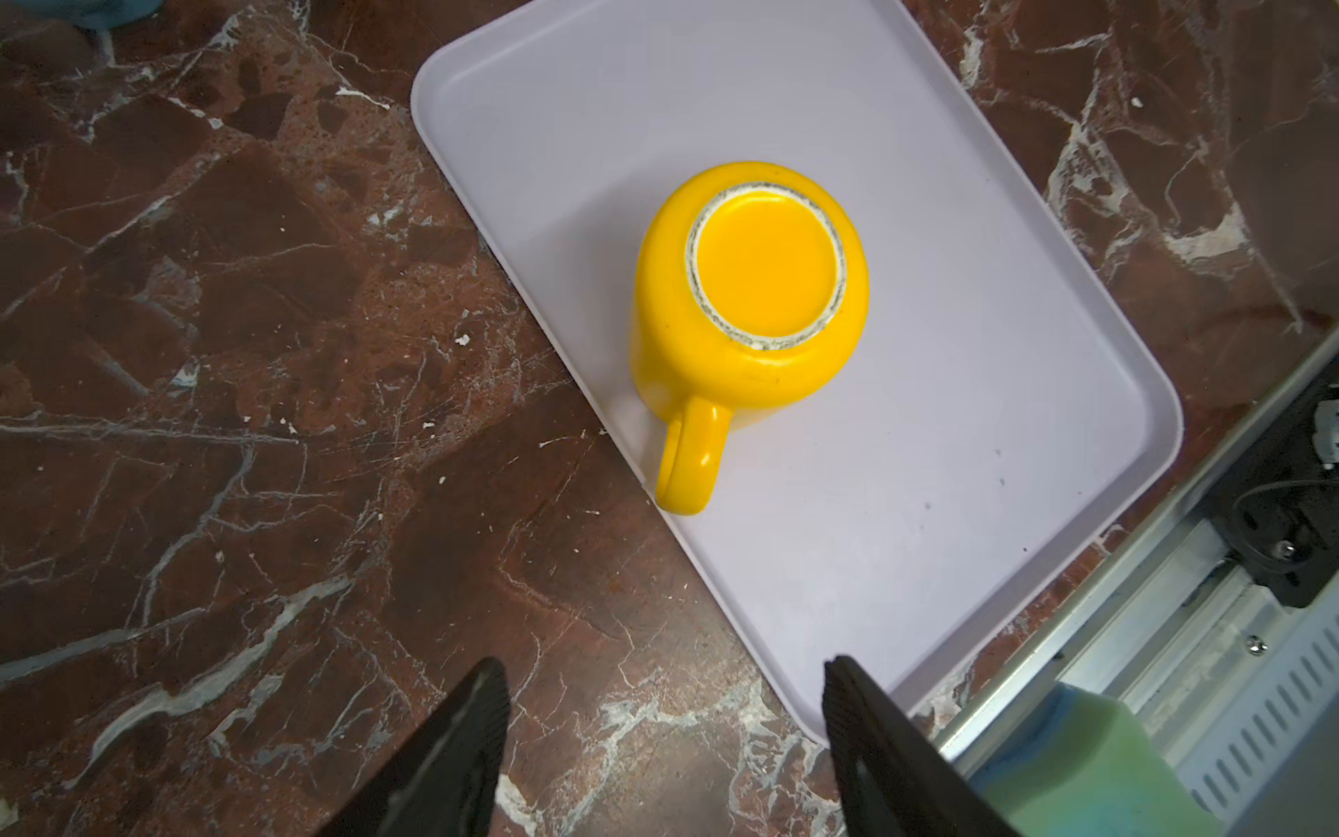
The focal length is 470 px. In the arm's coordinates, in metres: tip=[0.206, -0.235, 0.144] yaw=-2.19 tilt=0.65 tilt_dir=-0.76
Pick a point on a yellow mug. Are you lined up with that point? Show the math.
Yellow mug: pixel (750, 306)
Spot straight below the gripper: (632, 582)
Offset right in the image ≈ 0.031 m
Offset up in the image ≈ 0.091 m
Image right, in the arm's axes = (cos(yaw), sin(yaw)) = (cos(-2.19), sin(-2.19)) = (-0.580, -0.814)
Image up, in the arm's axes = (-sin(yaw), cos(yaw)) = (0.814, -0.580)
Move = offset right · image right + offset up · image up = 0.031 · (-0.580, -0.814) + 0.091 · (0.814, -0.580) = (0.056, -0.078) m
Target = tip + move = (0.206, -0.235) + (0.056, -0.078) = (0.262, -0.313) m
Length of the move = √(0.056² + (-0.078)²) = 0.096 m
Lined up (within 0.02 m)? 0.096 ≥ 0.02, so no
